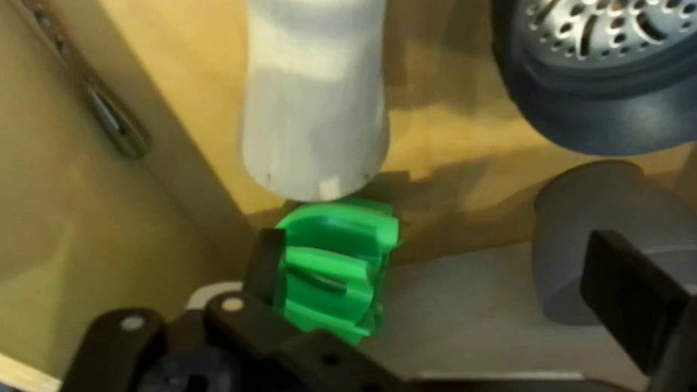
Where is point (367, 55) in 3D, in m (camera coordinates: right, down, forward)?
(0.004, -0.032, 0.127)

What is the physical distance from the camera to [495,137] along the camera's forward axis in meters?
0.213

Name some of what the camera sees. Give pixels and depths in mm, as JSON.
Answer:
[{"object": "pale wooden rod", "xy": [318, 62], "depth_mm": 122}]

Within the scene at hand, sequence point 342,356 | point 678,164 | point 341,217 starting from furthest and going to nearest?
1. point 678,164
2. point 341,217
3. point 342,356

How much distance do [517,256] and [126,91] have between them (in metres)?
0.199

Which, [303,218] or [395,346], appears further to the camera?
[395,346]

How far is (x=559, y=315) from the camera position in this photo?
0.774ft

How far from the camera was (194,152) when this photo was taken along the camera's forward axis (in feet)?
0.653

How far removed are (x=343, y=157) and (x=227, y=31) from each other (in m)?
0.053

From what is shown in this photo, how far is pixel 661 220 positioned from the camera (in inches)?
8.07

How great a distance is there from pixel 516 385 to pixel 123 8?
133 mm

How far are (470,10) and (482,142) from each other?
0.209ft

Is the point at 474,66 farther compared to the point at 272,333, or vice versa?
the point at 474,66

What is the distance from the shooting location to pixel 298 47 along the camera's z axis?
119 mm

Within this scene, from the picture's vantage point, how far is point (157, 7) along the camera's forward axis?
149 mm

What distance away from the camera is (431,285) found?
11.10 inches

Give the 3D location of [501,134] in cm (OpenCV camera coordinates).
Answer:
(5.8, -2.3, 21.3)

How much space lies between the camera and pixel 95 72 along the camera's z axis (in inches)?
6.44
